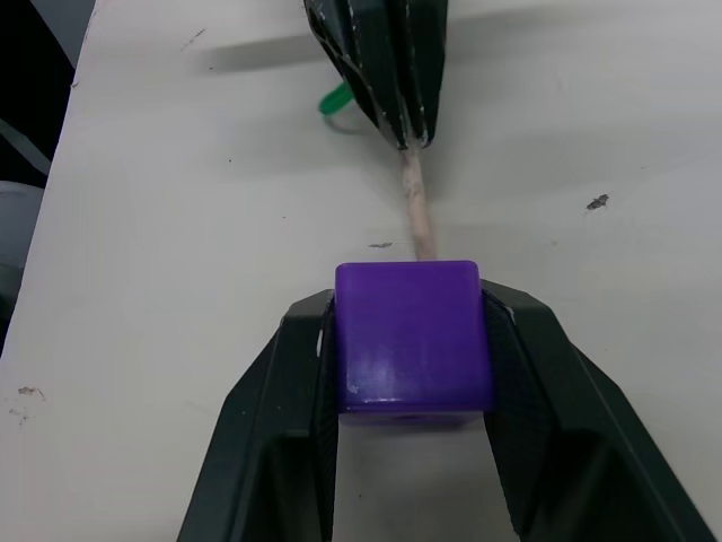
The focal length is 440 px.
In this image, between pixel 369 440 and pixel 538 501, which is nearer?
pixel 538 501

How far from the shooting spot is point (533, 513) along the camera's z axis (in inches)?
2.65

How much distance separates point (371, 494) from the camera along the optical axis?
9.1cm

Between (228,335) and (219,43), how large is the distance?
11.9 cm

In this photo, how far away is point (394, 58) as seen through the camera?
10.0 centimetres

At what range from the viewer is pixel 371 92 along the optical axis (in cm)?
10.0

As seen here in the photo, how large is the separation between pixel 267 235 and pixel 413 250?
0.136 feet

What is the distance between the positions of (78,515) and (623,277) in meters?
0.142

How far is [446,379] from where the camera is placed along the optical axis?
77mm

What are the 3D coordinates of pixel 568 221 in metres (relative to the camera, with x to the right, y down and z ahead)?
(0.058, -0.013, 0.124)

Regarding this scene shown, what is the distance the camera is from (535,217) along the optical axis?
4.90 inches

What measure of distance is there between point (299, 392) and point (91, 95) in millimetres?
152

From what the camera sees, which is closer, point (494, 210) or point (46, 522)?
point (46, 522)

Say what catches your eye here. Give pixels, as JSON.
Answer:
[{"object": "green lace", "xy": [333, 101]}]

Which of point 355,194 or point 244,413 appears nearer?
point 244,413

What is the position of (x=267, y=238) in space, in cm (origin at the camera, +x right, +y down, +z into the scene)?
(-2.7, -0.8, 12.6)

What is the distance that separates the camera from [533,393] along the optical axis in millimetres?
63

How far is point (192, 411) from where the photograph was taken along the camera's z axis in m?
0.104
